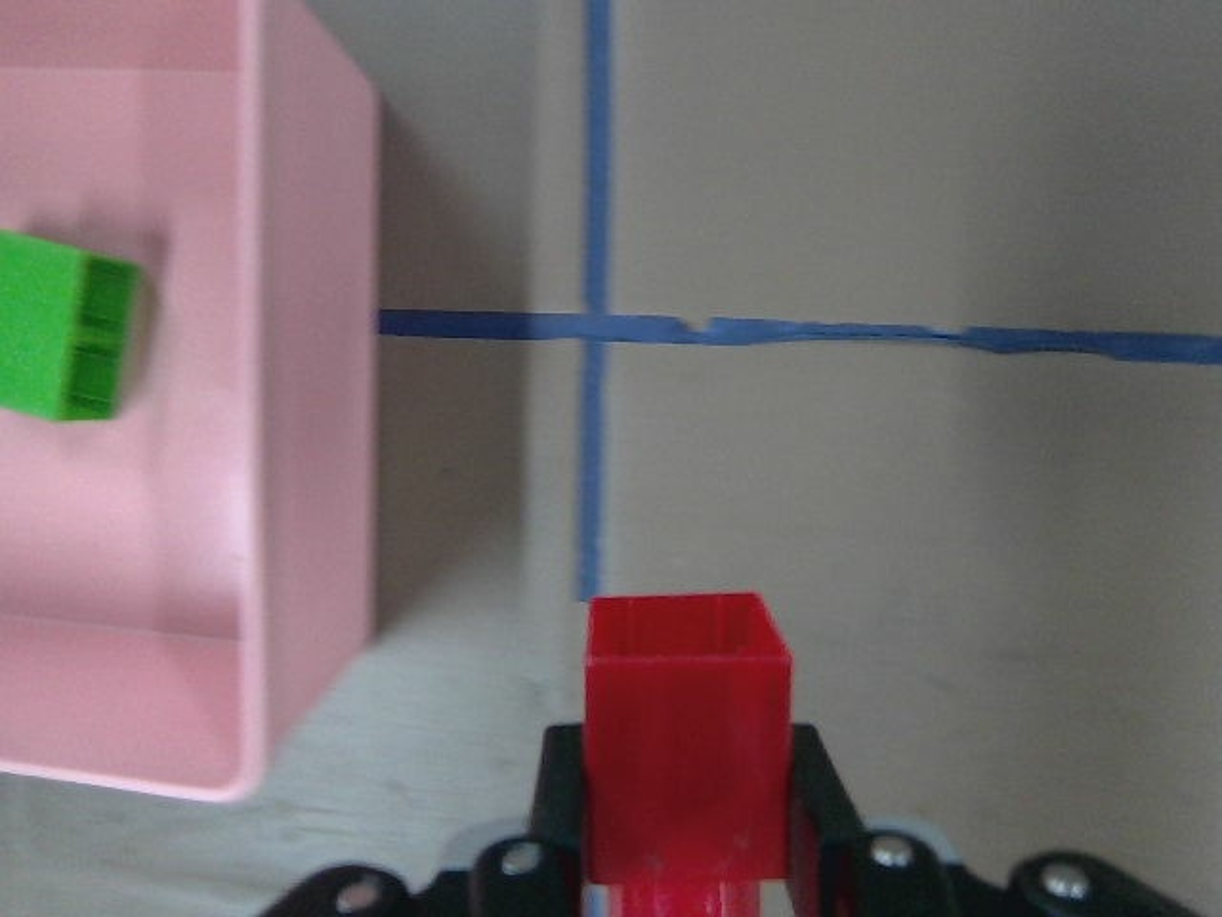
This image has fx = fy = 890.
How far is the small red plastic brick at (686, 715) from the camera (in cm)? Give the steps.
True size ≈ 4.6 cm
Endpoints: (686, 597), (686, 881)
Size in the image = 881 - 597 = 284 px
Distance from the camera = focal length * true size / size in the image = 890 * 4.6 / 284 = 14.4 cm
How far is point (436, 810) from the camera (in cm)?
35.2
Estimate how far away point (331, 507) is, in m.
0.295
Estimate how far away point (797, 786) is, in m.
0.137
